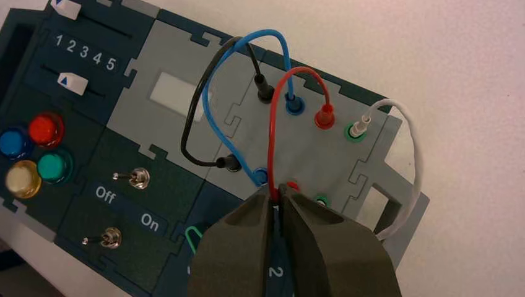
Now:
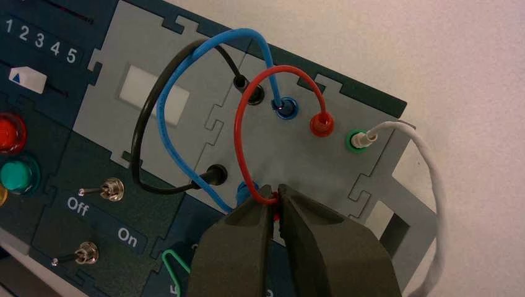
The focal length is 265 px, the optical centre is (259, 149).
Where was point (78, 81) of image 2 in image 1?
[115, 85]
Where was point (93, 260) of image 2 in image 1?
[116, 244]
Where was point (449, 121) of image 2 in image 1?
[433, 127]
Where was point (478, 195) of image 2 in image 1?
[463, 191]
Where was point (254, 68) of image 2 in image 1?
[268, 72]
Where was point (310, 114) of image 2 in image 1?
[314, 110]
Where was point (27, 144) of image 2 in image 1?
[63, 140]
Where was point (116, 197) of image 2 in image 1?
[141, 185]
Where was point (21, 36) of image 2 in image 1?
[69, 48]
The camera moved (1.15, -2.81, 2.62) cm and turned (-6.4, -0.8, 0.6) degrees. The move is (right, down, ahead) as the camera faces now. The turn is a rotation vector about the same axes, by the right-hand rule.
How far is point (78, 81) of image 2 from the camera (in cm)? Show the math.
Match in image 1: (115, 85)
Lens distortion: small
Without the rotation = (115, 85) rotated by (6.4, 0.8, -0.6) degrees = (114, 55)
Disparity in x = 114 - 78 = 36 px
Pixels from centre = 114 - 259 = -145 px
Depth = (focal length · move right - pixels from centre · move ahead) / disparity = (265 · 1.15 - (-145) · 2.62) / 36 = (304.75 - (-379.9)) / 36 = 684.65 / 36 = 19.0 cm
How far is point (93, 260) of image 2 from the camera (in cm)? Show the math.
Match in image 1: (116, 244)
Lens distortion: small
Without the rotation = (116, 244) rotated by (6.4, 0.8, -0.6) degrees = (126, 213)
Disparity in y = 213 - 260 = -47 px
Pixels from centre = 213 - 149 = 64 px
Depth = (focal length · move down - pixels from centre · move ahead) / disparity = (265 · (-2.81) - 64 · 2.62) / (-47) = (-744.65 - 167.68) / (-47) = -912.33 / (-47) = 19.4 cm
